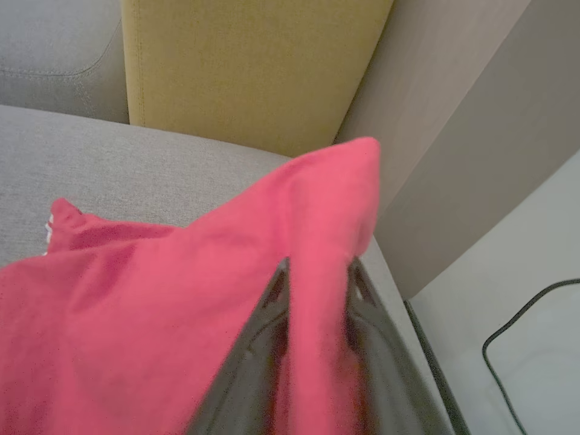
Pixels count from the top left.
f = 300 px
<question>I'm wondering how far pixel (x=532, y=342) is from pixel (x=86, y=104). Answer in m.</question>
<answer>0.759</answer>
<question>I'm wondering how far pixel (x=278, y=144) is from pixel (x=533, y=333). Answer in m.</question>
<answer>0.498</answer>
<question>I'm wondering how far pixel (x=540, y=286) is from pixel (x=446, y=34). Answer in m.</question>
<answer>0.390</answer>
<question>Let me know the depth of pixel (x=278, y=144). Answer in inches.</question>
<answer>18.3</answer>
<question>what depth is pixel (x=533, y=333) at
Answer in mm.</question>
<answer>419</answer>
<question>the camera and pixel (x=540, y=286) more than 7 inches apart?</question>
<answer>yes</answer>
